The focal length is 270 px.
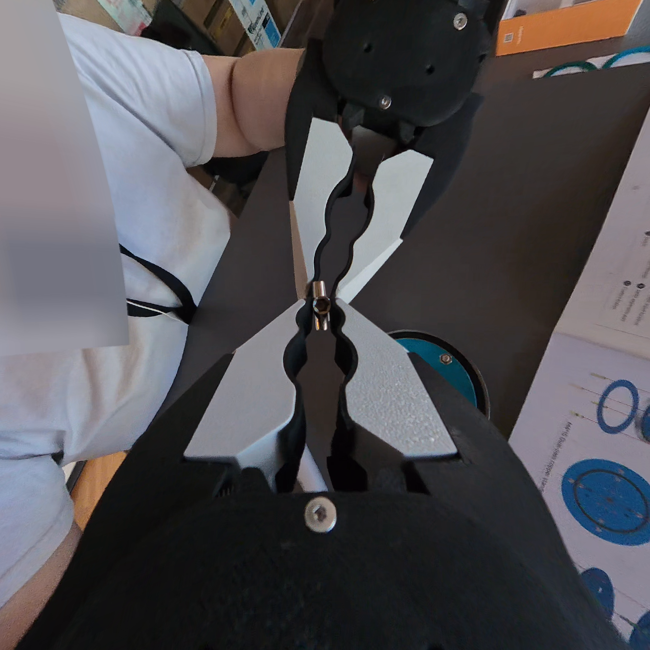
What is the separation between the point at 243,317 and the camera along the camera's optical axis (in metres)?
0.294

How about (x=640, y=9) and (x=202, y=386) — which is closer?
(x=202, y=386)

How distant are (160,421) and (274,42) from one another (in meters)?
3.761

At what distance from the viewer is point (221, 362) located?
0.092 m

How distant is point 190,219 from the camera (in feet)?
1.017

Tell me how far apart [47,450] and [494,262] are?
1.331 feet

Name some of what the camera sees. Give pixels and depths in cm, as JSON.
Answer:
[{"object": "orange box", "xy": [562, 27], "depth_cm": 70.3}]

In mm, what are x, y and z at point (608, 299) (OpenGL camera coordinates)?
(171, 15, -164)

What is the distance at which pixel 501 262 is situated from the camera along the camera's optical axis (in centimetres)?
20.3

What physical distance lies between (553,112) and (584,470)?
0.264 metres

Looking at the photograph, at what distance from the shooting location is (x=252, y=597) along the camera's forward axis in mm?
41

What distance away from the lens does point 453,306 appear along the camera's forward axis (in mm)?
209

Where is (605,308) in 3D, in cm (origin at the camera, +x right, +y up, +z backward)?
(16.9, 1.0, -16.5)

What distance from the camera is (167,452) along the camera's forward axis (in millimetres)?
65

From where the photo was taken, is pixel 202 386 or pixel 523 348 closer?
pixel 202 386

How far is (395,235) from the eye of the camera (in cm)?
14.7

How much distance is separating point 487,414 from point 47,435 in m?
0.347

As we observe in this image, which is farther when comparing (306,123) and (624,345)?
(624,345)
